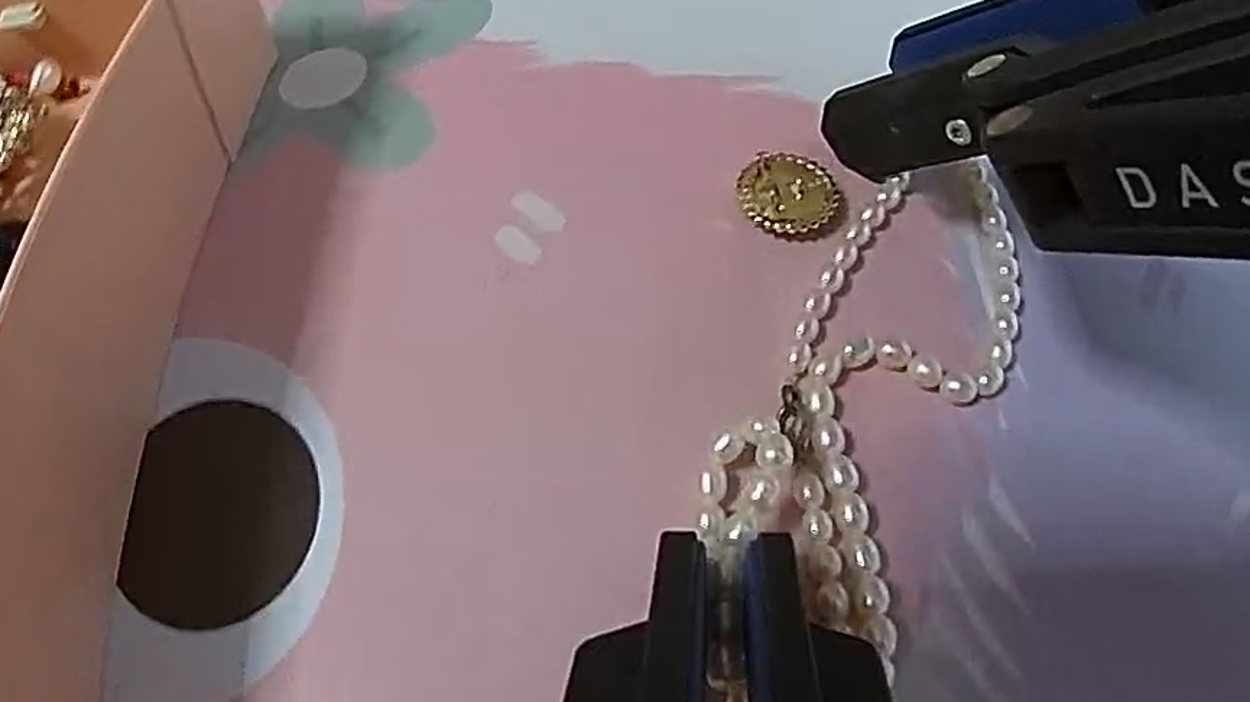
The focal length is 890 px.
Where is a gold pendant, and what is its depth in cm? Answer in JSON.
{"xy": [786, 198], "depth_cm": 17.2}
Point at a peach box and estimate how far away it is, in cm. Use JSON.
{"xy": [136, 211], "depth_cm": 12.9}
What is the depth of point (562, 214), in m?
0.166
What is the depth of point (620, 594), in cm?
12.7
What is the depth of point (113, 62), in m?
0.116
